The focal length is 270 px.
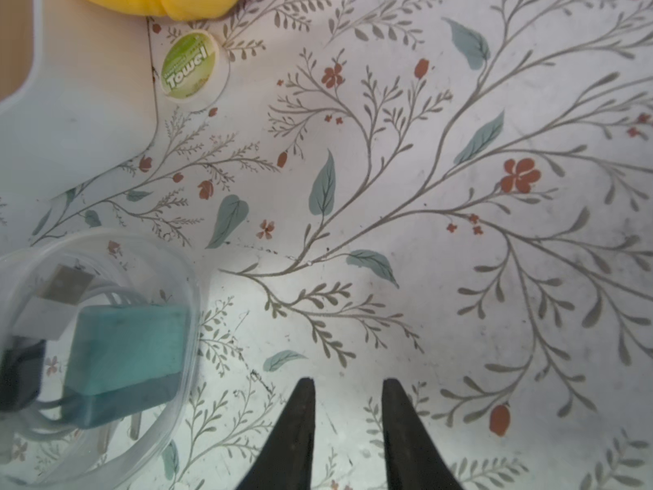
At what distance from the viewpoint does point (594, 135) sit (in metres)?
0.105

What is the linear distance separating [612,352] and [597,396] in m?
0.016

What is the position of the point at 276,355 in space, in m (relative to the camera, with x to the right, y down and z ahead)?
(-0.025, 0.053, 0.144)

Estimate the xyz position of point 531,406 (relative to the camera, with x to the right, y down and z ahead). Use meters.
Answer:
(0.082, 0.060, 0.103)

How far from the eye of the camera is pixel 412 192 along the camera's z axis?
0.424ft

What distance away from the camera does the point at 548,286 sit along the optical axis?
105 millimetres

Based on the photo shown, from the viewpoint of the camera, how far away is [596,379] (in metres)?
0.096

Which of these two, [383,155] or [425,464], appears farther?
[383,155]

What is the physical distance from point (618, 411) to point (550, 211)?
7.3cm

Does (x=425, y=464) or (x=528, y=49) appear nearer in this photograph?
(x=425, y=464)

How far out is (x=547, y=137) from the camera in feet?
0.365

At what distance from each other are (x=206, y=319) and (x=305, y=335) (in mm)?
62

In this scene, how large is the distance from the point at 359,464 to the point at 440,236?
0.103 metres

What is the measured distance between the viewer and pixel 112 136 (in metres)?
0.177

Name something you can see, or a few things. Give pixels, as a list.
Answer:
- clear tub (185, 262)

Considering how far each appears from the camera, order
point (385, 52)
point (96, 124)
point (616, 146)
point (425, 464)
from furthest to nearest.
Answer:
point (96, 124), point (385, 52), point (616, 146), point (425, 464)

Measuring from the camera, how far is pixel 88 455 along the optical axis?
0.179 metres

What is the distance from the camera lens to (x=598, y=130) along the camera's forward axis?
0.343 ft
